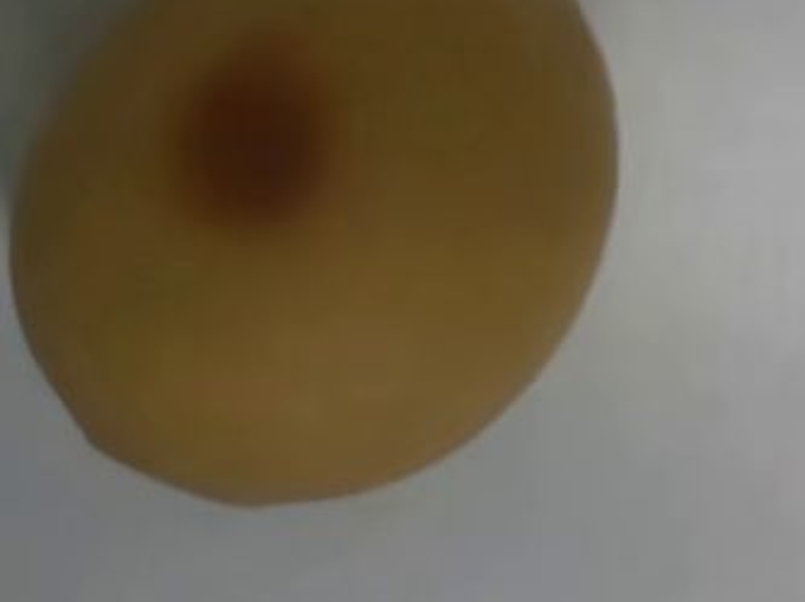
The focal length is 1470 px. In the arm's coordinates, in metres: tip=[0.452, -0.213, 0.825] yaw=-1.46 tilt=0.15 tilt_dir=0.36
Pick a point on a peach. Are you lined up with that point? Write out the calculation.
Peach: pixel (313, 204)
Where the gripper would land: (379, 446)
Error right in the image ≈ -0.006 m
Error up in the image ≈ 0.024 m
Image right, in the arm's axes = (cos(yaw), sin(yaw)) = (cos(-1.46), sin(-1.46)) = (0.111, -0.994)
Image up, in the arm's axes = (-sin(yaw), cos(yaw)) = (0.994, 0.111)
Move = error right × image right + error up × image up = -0.006 × (0.111, -0.994) + 0.024 × (0.994, 0.111) = (0.023, 0.009) m
Target = tip + move = (0.452, -0.213) + (0.023, 0.009) = (0.475, -0.204) m
Distance to move = √(0.023² + 0.009²) = 0.025 m
Lined up (within 0.02 m)? 0.025 ≥ 0.02, so no
